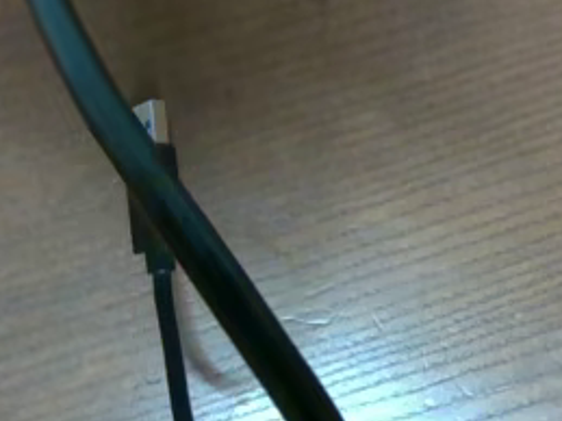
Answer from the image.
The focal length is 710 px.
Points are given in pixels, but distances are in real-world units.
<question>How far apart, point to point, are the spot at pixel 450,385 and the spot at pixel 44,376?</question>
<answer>11.6 cm</answer>
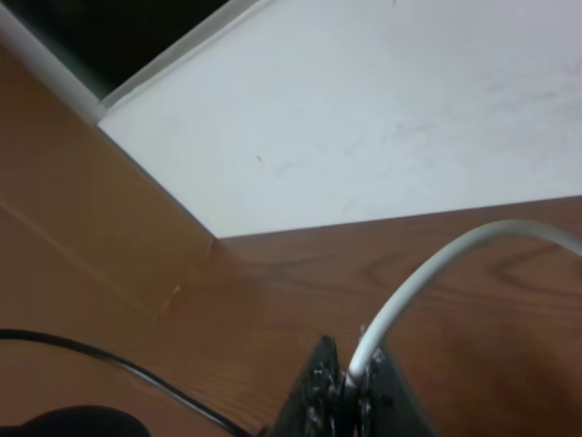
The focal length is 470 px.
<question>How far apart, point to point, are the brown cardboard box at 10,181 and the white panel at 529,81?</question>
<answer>84.6 cm</answer>
